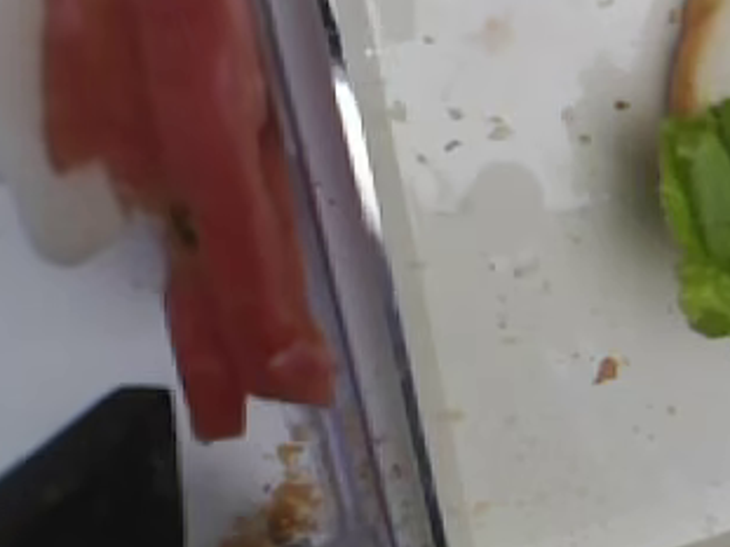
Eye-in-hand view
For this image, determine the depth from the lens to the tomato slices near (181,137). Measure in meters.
0.148 m
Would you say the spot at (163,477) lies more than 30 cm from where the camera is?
no
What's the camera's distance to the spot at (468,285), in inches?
9.3 in
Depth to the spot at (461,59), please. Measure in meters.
0.216 m
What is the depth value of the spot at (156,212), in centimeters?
16.5 cm
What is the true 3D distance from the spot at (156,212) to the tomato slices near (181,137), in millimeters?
20 mm
